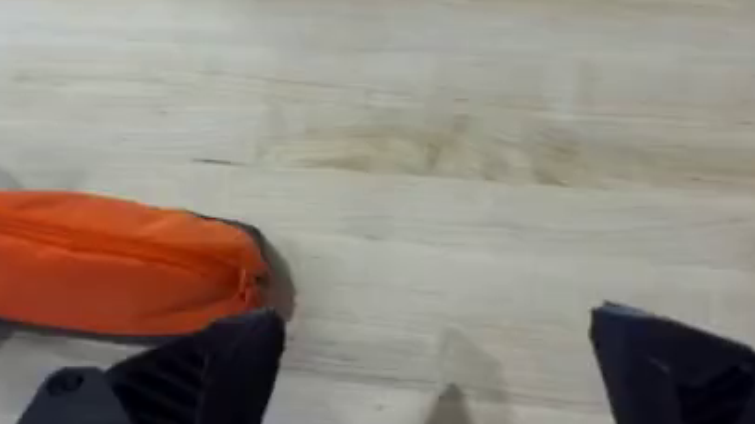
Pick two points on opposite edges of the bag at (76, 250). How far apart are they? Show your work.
Actual size: about 8.5 cm
Endpoints: (66, 332), (84, 192)
Size in pixels = sqrt((84 - 66)^2 + (332 - 192)^2) = 141 px
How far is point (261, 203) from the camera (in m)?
0.445
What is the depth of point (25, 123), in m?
0.490
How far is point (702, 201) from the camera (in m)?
0.407
